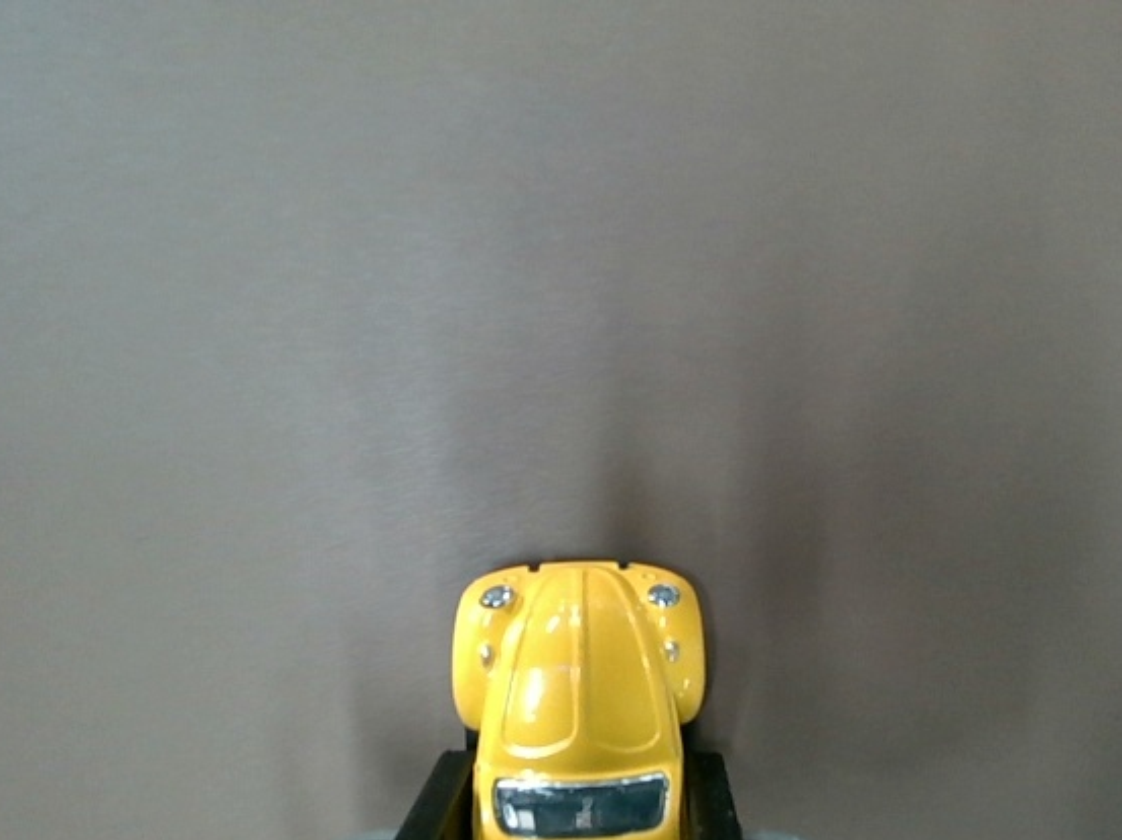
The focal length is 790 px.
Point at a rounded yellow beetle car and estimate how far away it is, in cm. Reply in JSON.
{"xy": [575, 654], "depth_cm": 13.3}
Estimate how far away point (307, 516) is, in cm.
16.0
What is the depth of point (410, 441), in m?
0.159
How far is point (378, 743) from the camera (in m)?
0.163
